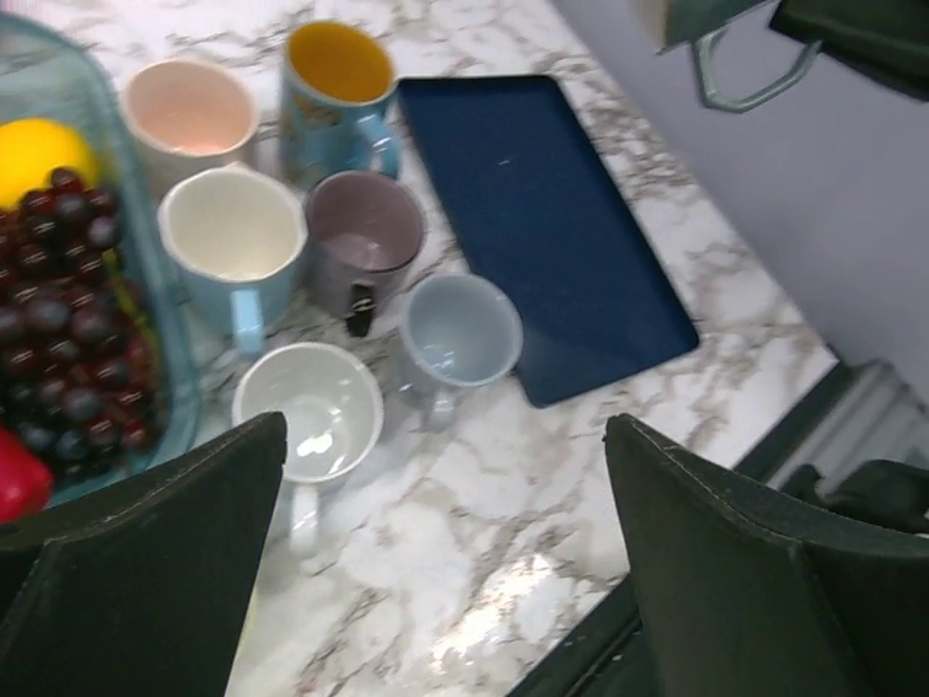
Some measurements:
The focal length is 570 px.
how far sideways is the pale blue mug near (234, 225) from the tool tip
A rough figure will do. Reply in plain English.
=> From here, 15 cm to the left.
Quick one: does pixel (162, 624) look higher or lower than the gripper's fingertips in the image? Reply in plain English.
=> Pixel (162, 624) is lower in the image.
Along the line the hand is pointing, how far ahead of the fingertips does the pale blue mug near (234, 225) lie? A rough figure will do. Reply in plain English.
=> 22 cm.
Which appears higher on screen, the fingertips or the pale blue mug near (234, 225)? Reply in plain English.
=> In the image, the pale blue mug near (234, 225) appears higher than the fingertips.
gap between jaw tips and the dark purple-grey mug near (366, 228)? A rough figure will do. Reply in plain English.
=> Something like 35 cm.
